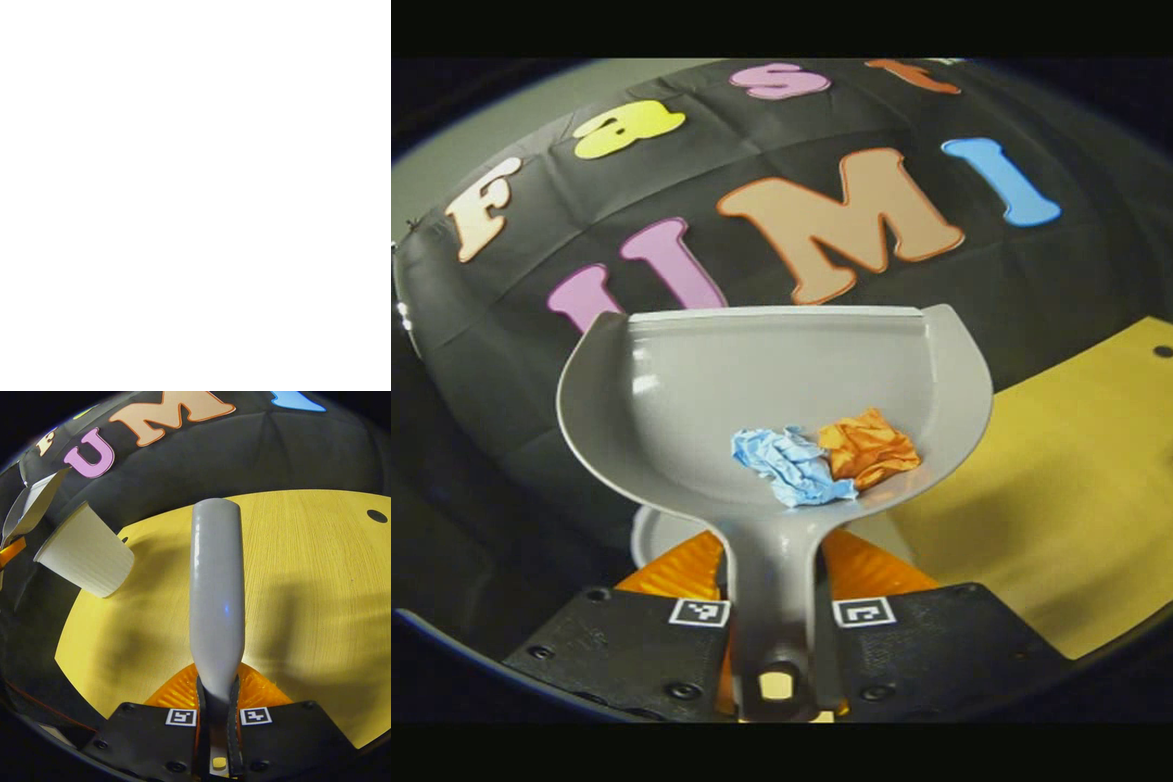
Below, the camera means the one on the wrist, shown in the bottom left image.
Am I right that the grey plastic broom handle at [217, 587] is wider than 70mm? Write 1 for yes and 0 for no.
0
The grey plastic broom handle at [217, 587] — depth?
roughly 9.8cm
